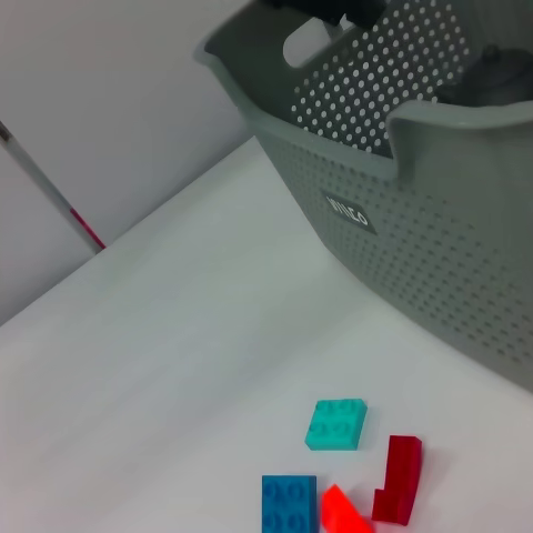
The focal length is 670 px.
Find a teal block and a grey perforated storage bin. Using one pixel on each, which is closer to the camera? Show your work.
Teal block: pixel (338, 421), depth ≈ 40.2 cm
Grey perforated storage bin: pixel (463, 221), depth ≈ 27.4 cm
Compare the depths: 27.4 < 40.2
Answer: grey perforated storage bin
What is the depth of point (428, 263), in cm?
33.7
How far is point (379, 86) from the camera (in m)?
0.56
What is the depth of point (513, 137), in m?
0.21
